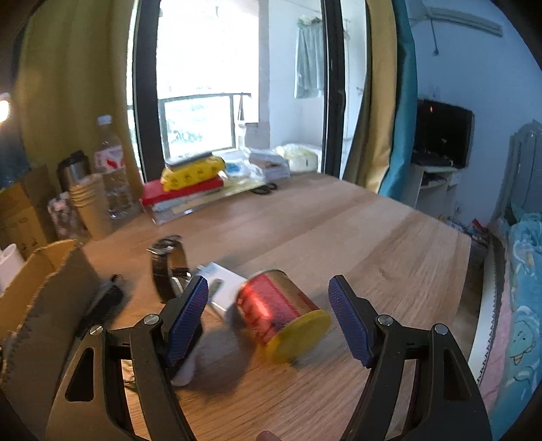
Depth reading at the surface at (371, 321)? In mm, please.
approx. 71 millimetres
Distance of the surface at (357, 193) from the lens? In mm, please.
approx. 428 millimetres
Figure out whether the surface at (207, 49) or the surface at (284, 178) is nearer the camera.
the surface at (284, 178)
